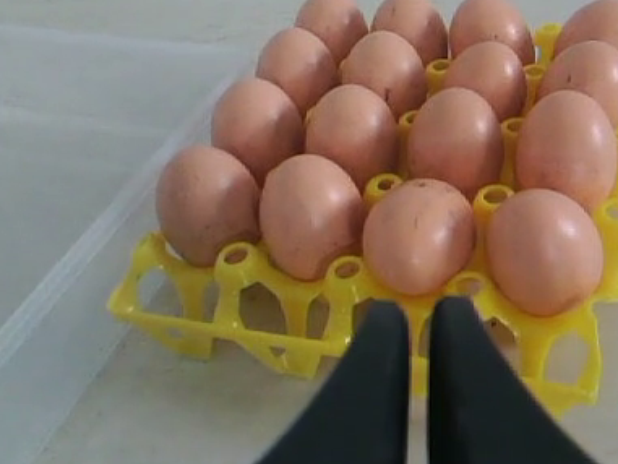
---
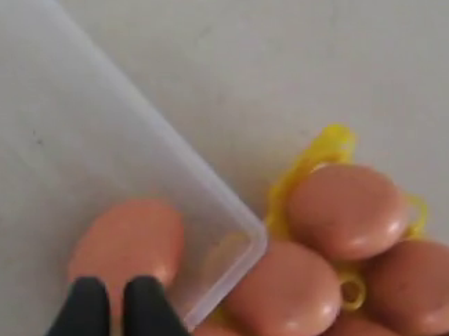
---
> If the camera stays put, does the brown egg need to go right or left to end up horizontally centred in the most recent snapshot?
left
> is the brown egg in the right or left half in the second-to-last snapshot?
left
